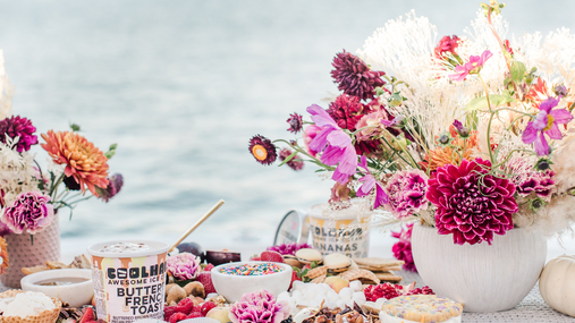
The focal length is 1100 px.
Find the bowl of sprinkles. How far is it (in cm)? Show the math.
Pixel: (251, 278)
Endpoints: (212, 281), (290, 275)
Span in pixels = √((290 - 212)² + (281 - 275)²) = 78 px
Real span ≈ 9.8 cm
Depth = focal length × real span / span in pixels = 1100 × 9.8 / 78 = 138.2 cm
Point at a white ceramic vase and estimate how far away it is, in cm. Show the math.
Pixel: (480, 268)
Endpoints: (414, 262), (540, 272)
Span in pixels = √((540 - 414)² + (272 - 262)²) = 126 px
Real span ≈ 15.7 cm
Depth = focal length × real span / span in pixels = 1100 × 15.7 / 126 = 137.1 cm
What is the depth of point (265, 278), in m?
1.355
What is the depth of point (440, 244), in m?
1.363
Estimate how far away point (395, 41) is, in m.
1.424
